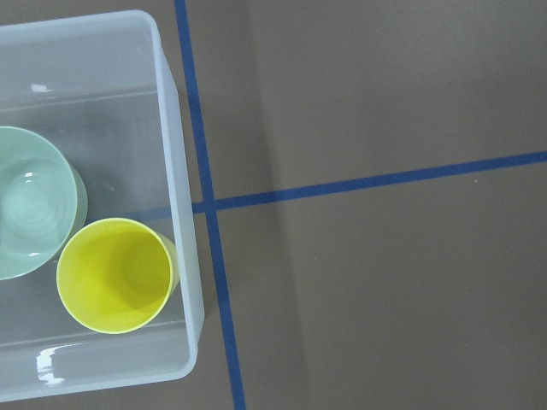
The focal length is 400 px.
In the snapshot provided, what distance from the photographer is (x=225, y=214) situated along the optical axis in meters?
0.353

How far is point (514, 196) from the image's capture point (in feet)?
1.184

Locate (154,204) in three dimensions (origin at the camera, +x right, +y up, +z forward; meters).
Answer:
(-0.106, 0.003, 0.352)

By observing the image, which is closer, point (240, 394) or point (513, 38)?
point (240, 394)

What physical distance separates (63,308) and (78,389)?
12.1 cm

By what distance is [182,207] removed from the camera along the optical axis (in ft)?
0.925

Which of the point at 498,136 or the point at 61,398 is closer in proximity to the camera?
the point at 61,398

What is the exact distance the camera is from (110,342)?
340mm

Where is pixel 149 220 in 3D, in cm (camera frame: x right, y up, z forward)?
(-11.0, -1.2, 35.2)

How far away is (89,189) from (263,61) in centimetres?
19.4

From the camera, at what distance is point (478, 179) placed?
1.185 feet

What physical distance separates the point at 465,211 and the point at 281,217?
0.166m

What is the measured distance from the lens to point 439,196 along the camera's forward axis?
35.9cm

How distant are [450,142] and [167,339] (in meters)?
0.305

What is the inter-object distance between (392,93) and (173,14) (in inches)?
8.44

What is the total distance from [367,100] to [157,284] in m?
0.250

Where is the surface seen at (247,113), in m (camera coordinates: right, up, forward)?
(-0.024, 0.085, 0.360)

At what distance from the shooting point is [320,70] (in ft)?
1.196

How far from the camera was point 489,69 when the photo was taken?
0.369m

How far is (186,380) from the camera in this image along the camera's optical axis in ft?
1.125

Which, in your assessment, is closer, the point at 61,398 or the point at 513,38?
the point at 61,398
